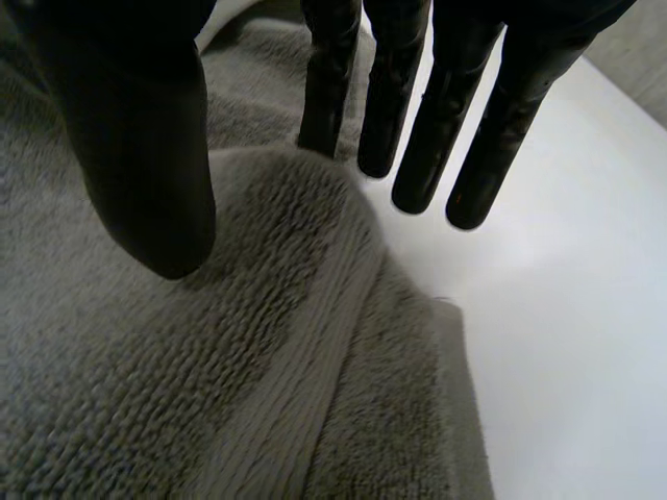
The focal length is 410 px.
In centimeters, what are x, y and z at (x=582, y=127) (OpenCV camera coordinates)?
(28.1, -13.3, 45.3)

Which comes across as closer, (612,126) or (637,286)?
(637,286)

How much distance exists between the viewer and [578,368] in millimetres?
257

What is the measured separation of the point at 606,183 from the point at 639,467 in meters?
0.273

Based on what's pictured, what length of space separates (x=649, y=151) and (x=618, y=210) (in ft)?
0.528

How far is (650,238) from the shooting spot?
369 millimetres

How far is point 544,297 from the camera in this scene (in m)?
0.284

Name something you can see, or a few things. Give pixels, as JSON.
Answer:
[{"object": "towel", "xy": [210, 365]}]

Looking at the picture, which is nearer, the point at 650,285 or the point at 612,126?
the point at 650,285

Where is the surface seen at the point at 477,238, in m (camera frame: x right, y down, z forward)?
(0.108, -0.006, 0.300)

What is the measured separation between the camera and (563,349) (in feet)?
0.863

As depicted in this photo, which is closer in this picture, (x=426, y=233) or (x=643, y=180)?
(x=426, y=233)

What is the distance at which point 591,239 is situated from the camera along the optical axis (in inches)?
13.40

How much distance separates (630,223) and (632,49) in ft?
1.021

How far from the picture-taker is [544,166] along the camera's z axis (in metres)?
0.382

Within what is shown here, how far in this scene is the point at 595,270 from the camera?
318 millimetres

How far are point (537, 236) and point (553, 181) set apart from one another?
8.6cm

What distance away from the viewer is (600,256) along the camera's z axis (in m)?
0.330
